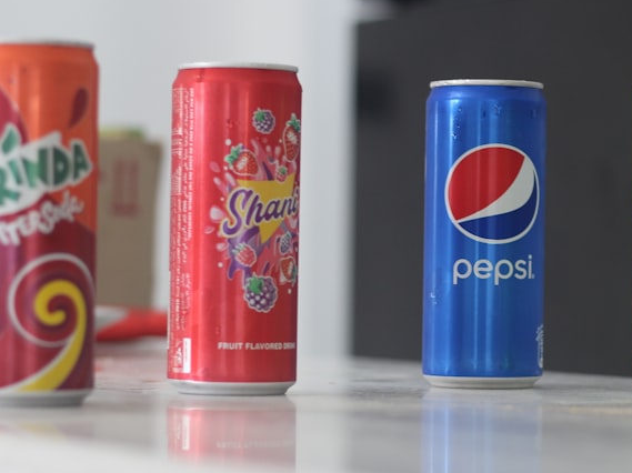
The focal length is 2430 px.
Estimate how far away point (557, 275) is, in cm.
202.3
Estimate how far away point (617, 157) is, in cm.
196.0
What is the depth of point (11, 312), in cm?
97.0
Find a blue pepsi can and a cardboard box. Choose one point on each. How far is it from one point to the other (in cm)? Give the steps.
Blue pepsi can: at (484, 234), depth ~ 111.4 cm
Cardboard box: at (126, 219), depth ~ 166.5 cm
Offset in the image plane ~ 24.2 cm
Depth offset = 166.5 - 111.4 = 55.1 cm
Distance = sqrt(offset in the image plane**2 + depth offset**2) = sqrt(24.2**2 + 55.1**2) = 60.2 cm
